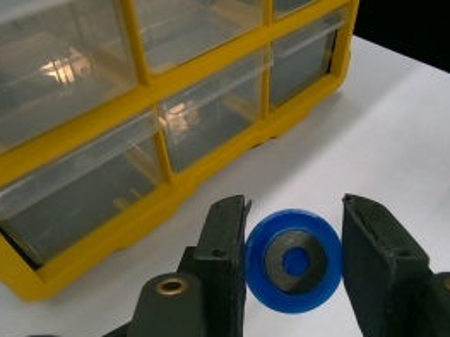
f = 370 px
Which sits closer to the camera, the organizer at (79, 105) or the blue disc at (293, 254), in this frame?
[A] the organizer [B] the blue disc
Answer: [B] the blue disc
